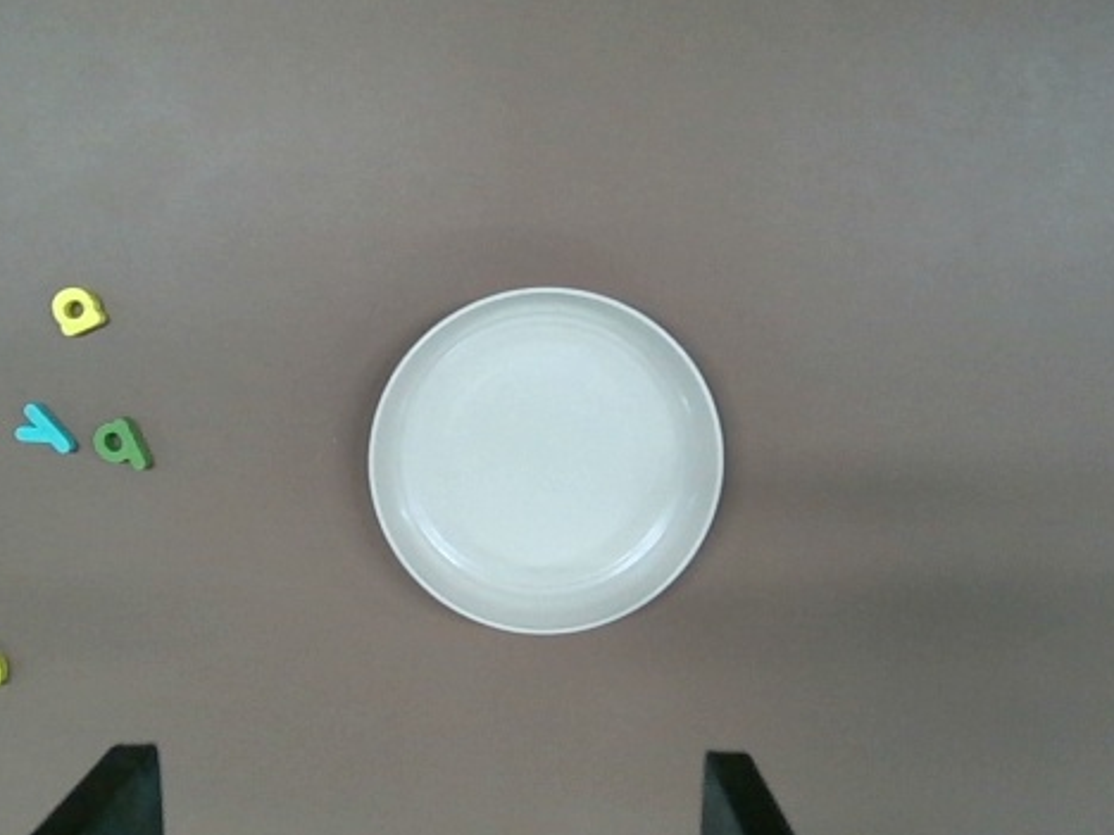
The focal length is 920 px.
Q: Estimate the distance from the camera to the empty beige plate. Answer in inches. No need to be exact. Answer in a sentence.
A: The distance from the camera to the empty beige plate comes out to 21 inches.
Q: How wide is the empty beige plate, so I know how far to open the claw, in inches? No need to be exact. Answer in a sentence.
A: The breadth of the empty beige plate is about 8 inches.
